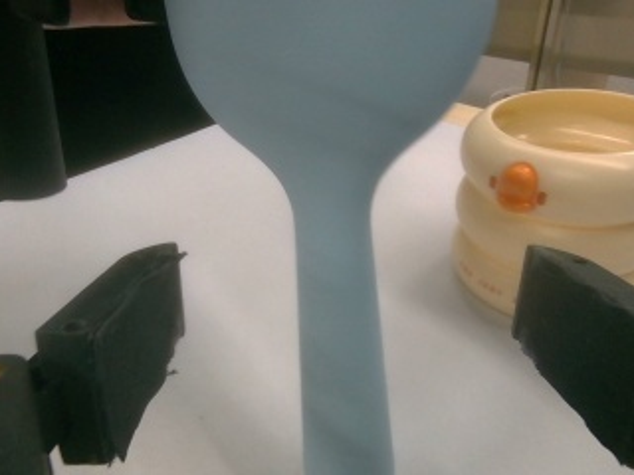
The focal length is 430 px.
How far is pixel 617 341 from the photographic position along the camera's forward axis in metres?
0.071

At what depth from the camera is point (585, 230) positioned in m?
0.194

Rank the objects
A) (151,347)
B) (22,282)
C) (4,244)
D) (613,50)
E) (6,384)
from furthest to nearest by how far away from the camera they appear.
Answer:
(613,50), (4,244), (22,282), (151,347), (6,384)

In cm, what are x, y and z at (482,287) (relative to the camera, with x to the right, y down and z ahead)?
(9.0, 2.8, 23.7)

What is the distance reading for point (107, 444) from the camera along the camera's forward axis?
0.066 meters

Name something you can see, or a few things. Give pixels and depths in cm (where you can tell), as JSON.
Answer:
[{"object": "handle", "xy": [339, 327]}, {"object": "cream bowl", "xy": [573, 192], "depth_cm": 18.1}]

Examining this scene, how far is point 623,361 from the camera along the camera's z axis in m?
0.070

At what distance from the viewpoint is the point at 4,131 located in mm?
135

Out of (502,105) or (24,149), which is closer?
(24,149)

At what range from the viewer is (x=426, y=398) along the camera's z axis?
20.8 centimetres

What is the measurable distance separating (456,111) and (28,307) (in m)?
0.484

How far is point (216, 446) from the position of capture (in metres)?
0.199

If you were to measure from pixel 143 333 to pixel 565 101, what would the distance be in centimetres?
25.6

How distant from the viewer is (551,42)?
143.0 cm

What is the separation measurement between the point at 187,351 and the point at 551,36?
1.619 m

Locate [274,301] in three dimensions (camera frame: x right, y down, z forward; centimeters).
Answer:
(-2.7, 4.0, 27.0)

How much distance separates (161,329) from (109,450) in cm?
2.3

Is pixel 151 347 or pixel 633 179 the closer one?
pixel 151 347
